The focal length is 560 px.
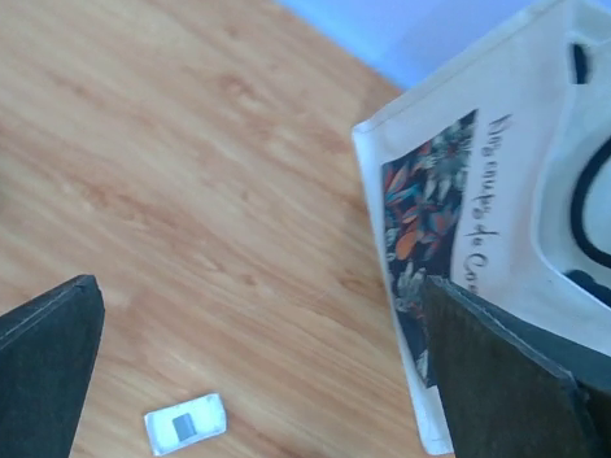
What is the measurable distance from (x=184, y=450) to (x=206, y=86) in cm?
34.0

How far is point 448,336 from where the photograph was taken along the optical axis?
0.434ft

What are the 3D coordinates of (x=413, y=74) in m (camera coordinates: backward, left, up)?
(-0.701, -0.133, 0.193)

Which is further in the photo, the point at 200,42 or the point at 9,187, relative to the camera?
the point at 200,42

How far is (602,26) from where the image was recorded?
1.472ft

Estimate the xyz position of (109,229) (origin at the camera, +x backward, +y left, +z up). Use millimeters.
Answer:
(-446, 161, 0)

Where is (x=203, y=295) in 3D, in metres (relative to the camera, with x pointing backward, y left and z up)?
(-0.464, 0.087, -0.055)

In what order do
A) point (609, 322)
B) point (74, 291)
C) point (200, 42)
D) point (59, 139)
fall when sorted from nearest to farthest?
point (74, 291), point (609, 322), point (59, 139), point (200, 42)

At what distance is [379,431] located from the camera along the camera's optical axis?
0.496 m

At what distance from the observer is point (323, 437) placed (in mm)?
467

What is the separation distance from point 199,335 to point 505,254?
240 mm

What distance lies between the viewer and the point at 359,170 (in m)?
0.608

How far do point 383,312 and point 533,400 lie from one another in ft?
1.521

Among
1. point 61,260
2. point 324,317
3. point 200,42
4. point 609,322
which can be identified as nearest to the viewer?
point 609,322

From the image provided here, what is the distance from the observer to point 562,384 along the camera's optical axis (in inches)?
3.24

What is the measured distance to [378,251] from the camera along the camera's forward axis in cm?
57.2

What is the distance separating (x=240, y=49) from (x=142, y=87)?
13.1cm

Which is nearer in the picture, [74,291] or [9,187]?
[74,291]

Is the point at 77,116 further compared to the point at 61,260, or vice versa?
the point at 77,116

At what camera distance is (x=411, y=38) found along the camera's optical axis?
66.7 cm

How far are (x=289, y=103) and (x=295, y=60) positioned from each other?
0.204ft

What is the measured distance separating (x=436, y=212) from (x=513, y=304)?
0.136 meters

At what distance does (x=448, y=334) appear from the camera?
13.2 centimetres
